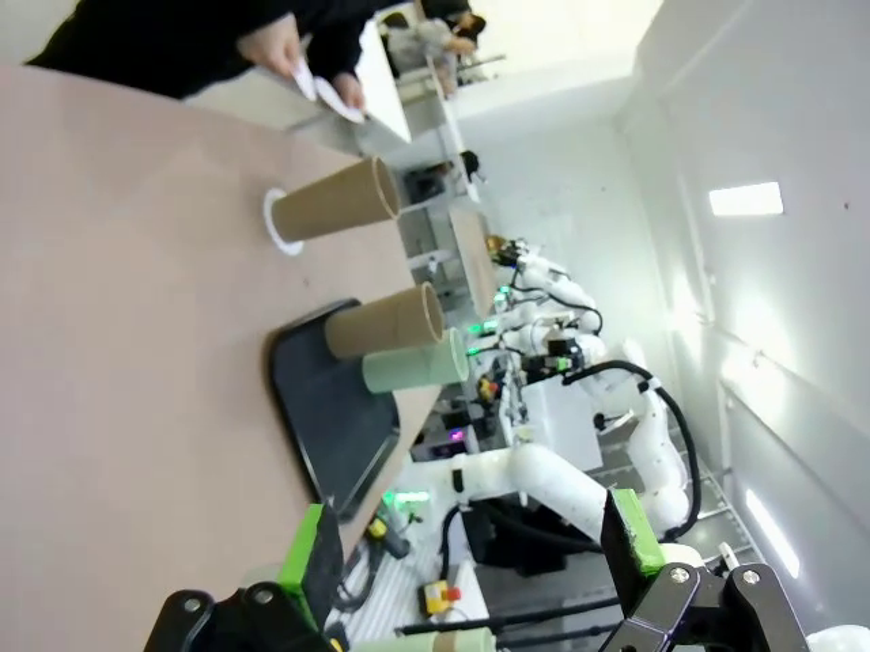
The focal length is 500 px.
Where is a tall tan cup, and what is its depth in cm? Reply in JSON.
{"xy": [403, 319], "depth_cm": 66.3}
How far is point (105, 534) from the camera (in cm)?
28.1
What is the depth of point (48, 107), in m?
0.286
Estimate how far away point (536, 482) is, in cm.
103.8
